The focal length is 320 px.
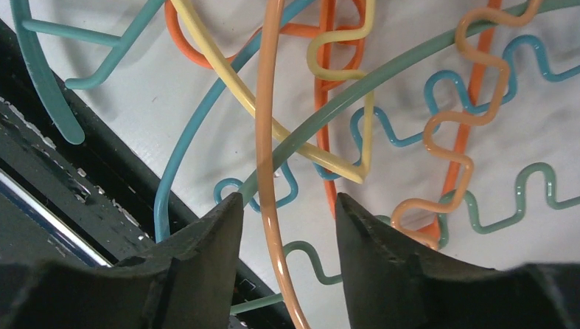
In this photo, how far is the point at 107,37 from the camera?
18.1cm

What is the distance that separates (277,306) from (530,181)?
221 mm

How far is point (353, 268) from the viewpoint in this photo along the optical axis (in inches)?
4.21

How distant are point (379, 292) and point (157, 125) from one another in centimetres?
19.0

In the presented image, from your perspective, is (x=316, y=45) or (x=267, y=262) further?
(x=267, y=262)

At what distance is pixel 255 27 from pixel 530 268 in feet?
0.62

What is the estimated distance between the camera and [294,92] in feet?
0.67

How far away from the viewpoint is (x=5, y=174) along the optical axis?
0.24m

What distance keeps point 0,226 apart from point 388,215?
0.30 metres

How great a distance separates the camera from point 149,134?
22.1 cm

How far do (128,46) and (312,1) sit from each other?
0.356 feet

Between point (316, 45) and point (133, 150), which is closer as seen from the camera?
point (316, 45)

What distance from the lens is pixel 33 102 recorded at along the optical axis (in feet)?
0.73

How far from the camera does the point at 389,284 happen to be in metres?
0.07

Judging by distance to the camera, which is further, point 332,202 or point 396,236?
point 332,202

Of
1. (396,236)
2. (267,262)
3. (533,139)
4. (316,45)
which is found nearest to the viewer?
(396,236)

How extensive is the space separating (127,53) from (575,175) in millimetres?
312

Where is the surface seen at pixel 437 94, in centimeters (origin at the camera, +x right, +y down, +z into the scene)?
(9.4, -4.4, 20.1)

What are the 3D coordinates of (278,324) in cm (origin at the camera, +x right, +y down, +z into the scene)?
(-1.1, 14.5, 28.7)

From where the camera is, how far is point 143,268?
0.07m

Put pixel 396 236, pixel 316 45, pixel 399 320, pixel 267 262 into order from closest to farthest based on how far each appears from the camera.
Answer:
pixel 399 320 → pixel 396 236 → pixel 316 45 → pixel 267 262

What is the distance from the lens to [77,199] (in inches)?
9.51

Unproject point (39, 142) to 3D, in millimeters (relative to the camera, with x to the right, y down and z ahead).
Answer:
(-178, -16, 224)
